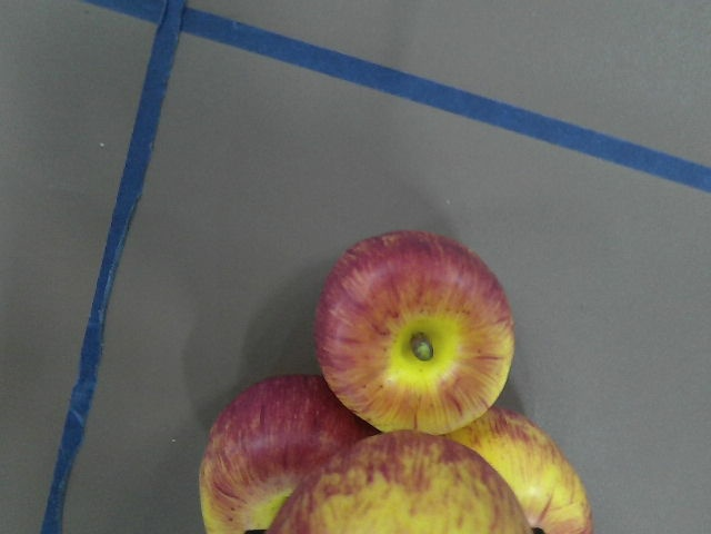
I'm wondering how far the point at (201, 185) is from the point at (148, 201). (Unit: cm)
2.4
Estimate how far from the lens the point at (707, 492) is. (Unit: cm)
23.5
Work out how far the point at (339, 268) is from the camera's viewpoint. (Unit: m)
0.174
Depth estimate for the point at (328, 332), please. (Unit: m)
0.166
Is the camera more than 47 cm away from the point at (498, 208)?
no
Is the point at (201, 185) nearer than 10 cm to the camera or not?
no
